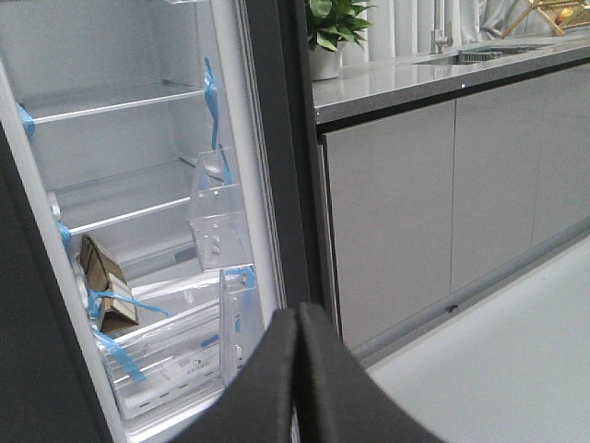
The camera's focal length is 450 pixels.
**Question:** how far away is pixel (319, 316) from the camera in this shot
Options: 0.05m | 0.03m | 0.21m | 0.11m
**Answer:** 0.11m

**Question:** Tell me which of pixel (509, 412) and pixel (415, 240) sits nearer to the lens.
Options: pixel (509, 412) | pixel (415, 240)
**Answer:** pixel (509, 412)

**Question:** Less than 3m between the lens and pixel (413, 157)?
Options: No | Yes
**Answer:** Yes

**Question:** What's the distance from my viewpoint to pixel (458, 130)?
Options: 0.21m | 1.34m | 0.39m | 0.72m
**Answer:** 1.34m

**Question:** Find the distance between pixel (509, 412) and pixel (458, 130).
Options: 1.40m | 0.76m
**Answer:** 0.76m

